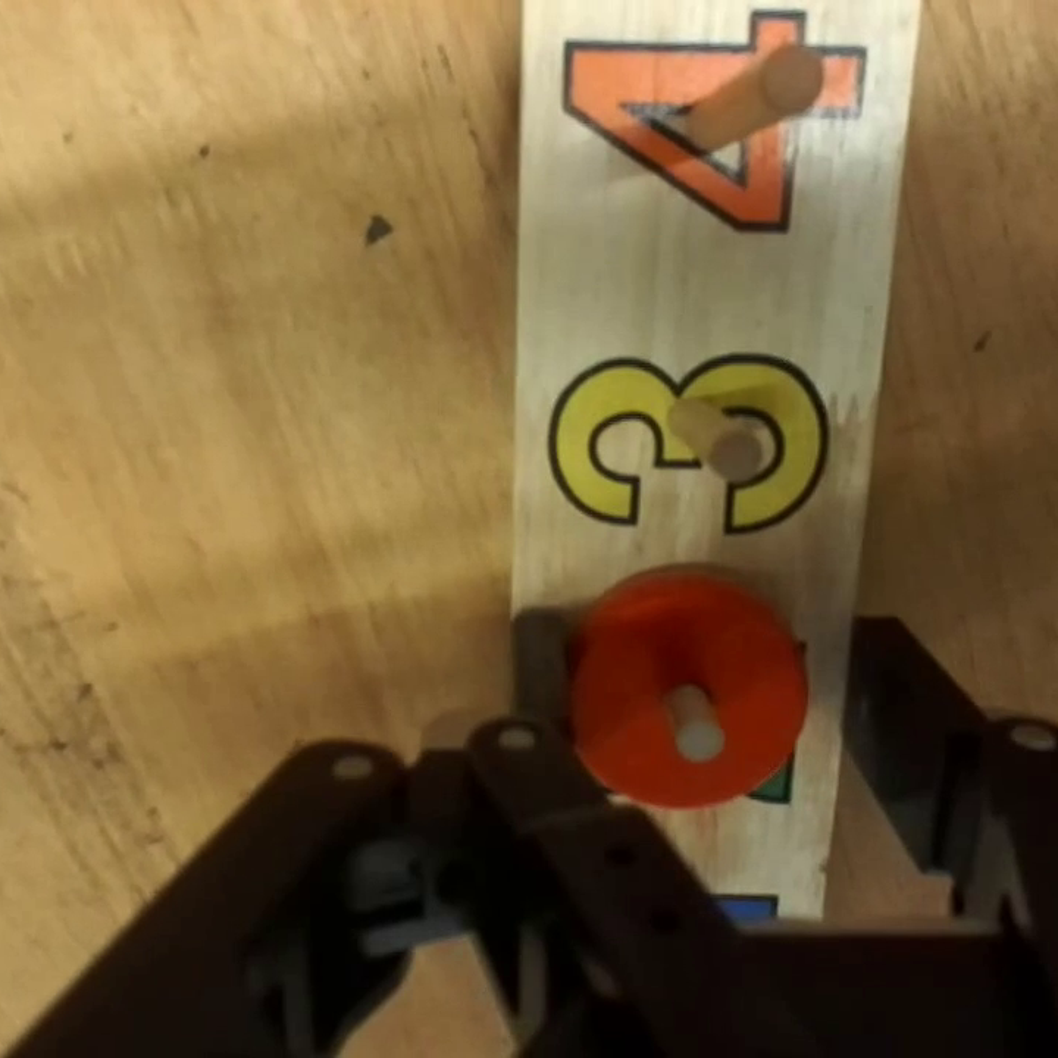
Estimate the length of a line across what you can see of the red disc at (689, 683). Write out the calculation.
True size ≈ 3.6 cm
Edge pixels: (689, 570), (689, 807)
Size in pixels = 807 - 570 = 237 px
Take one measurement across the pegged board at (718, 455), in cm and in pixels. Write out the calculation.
True size ≈ 5.5 cm
Edge pixels: (516, 452), (869, 458)
Size in pixels = √((869 - 516)² + (458 - 452)²) = 353 px
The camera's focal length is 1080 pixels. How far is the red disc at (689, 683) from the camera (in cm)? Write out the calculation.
Depth = focal length × true size / size in pixels = 1080 × 3.6 / 237 = 16.4 cm
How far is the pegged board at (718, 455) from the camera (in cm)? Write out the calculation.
Depth = focal length × true size / size in pixels = 1080 × 5.5 / 353 = 16.8 cm
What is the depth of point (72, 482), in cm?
17.4
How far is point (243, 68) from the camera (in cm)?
15.8
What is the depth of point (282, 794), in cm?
11.2
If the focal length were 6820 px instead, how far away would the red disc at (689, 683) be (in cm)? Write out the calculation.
Depth = focal length × true size / size in pixels = 6820 × 3.6 / 237 = 103.6 cm
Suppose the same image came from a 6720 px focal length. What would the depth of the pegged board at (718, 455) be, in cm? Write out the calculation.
Depth = focal length × true size / size in pixels = 6720 × 5.5 / 353 = 104.7 cm
